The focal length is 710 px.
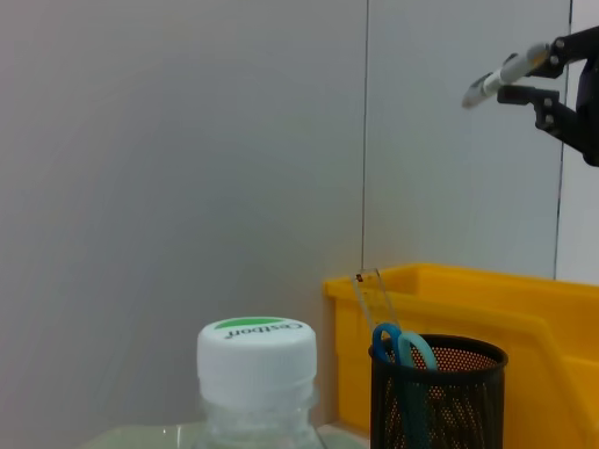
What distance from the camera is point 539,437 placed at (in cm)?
46.0

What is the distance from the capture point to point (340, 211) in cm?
57.6

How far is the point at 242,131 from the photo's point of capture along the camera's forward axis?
0.488 meters

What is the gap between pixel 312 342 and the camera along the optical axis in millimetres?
186

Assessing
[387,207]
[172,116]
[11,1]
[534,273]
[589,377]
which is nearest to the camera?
[11,1]

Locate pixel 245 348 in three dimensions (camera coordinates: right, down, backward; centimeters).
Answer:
(-1.3, 3.1, -17.5)

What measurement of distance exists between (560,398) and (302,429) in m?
0.311

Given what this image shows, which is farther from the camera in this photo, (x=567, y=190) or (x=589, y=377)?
(x=567, y=190)

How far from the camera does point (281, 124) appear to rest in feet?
1.697

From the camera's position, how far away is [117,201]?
0.420m

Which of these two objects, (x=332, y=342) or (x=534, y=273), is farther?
(x=534, y=273)

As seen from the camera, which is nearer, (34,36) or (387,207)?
(34,36)

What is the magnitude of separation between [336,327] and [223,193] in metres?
0.167

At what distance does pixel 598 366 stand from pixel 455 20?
0.343m

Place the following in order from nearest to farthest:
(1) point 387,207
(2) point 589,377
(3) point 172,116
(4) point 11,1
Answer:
(4) point 11,1
(3) point 172,116
(2) point 589,377
(1) point 387,207

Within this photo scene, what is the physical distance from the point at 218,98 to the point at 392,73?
0.663 feet

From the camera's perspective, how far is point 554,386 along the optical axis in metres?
0.446

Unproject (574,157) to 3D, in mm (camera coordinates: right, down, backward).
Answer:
(341, -83, -886)

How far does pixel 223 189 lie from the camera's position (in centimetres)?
47.9

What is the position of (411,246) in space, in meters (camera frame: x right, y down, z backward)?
(0.105, 0.021, -0.660)

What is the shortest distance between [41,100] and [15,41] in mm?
32

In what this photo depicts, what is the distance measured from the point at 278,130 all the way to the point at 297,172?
0.037 m

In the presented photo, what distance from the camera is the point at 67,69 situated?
0.392 meters
